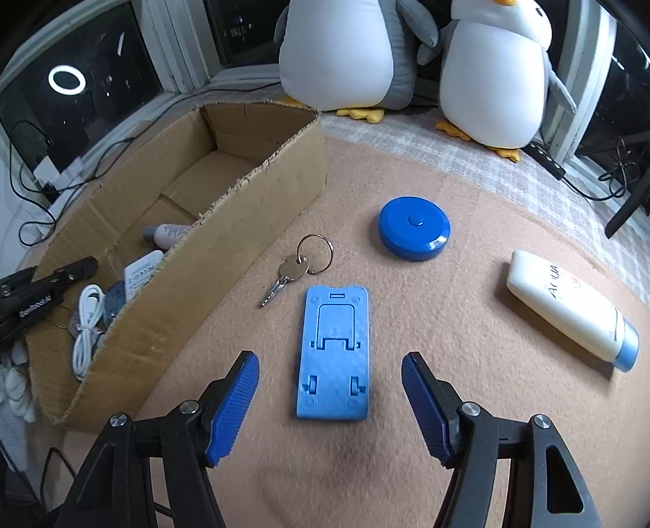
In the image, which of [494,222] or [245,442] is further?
[494,222]

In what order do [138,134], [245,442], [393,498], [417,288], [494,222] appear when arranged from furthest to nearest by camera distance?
[138,134], [494,222], [417,288], [245,442], [393,498]

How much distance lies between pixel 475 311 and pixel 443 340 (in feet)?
0.100

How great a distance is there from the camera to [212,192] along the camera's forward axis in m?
0.215

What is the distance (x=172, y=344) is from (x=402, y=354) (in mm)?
134

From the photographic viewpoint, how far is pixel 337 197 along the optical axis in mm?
203

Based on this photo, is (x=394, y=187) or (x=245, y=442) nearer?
(x=245, y=442)

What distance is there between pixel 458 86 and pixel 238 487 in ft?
1.219

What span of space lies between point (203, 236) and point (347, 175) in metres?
0.141

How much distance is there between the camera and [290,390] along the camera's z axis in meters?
0.130

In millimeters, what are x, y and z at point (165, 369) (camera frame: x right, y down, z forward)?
(-103, 64, 135)

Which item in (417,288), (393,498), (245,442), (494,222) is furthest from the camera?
(494,222)

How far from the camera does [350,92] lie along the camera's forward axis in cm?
24.8

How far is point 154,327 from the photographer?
0.112 m

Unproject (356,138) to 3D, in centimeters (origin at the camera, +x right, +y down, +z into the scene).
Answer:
(3.2, -13.2, 25.2)

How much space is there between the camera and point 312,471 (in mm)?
105

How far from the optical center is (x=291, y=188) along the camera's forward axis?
0.161m

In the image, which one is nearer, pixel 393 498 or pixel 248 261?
pixel 393 498

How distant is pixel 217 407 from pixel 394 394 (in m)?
0.093

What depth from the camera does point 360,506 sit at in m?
0.092

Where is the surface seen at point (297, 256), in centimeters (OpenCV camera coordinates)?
(-1.8, -0.5, 17.1)

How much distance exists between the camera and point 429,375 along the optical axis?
0.087 meters

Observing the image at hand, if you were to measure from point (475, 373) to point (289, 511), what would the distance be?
13.0cm
